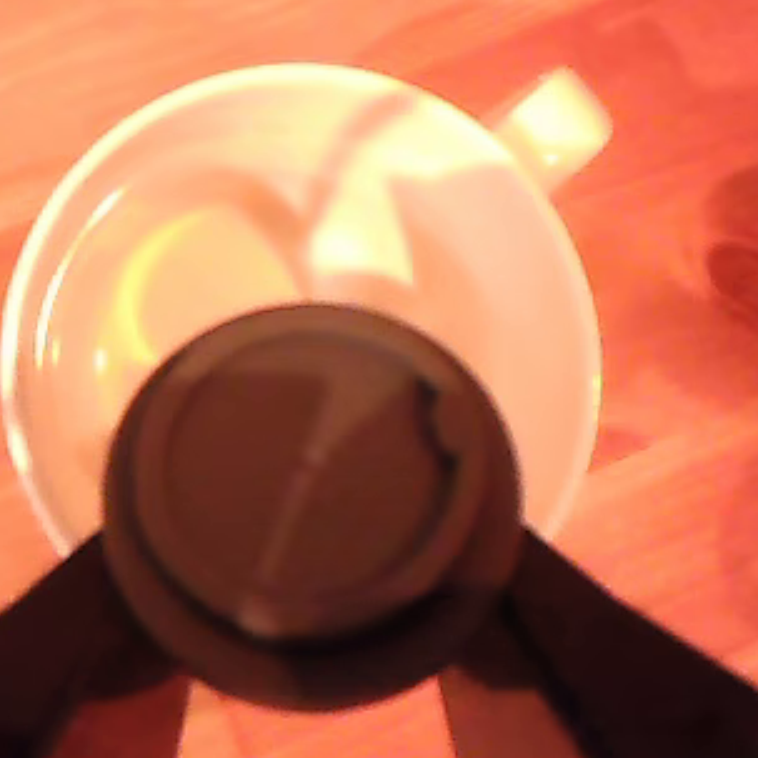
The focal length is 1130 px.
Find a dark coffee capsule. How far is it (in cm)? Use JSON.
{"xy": [308, 501], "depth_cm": 9.4}
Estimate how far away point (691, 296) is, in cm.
24.7
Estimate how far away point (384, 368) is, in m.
0.100
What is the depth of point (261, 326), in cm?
10.2
